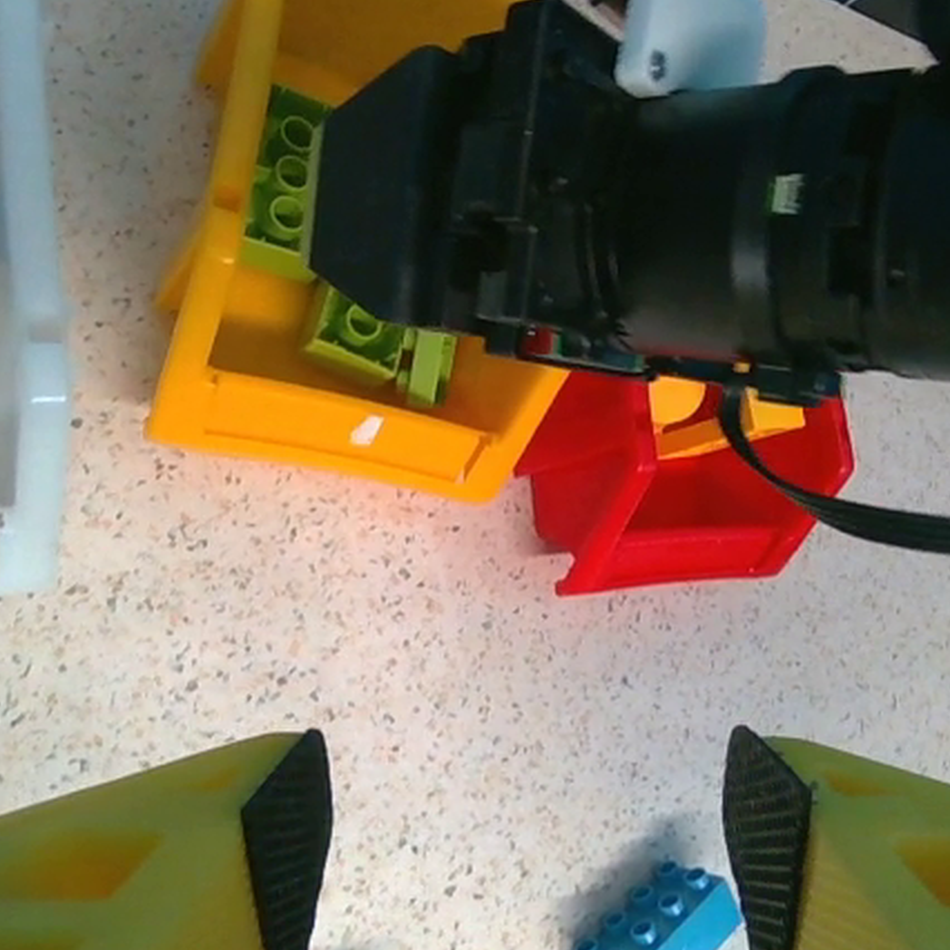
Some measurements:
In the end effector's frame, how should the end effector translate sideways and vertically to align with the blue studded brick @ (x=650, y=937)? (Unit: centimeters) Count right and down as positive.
[4.5, 22.7]
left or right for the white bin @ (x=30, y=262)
left
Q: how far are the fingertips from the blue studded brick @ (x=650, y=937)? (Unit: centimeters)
26.9
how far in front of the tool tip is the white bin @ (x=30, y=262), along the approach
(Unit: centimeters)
12.8
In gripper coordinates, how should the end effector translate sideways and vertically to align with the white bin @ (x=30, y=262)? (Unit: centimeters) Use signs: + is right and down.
[-11.6, -2.3]
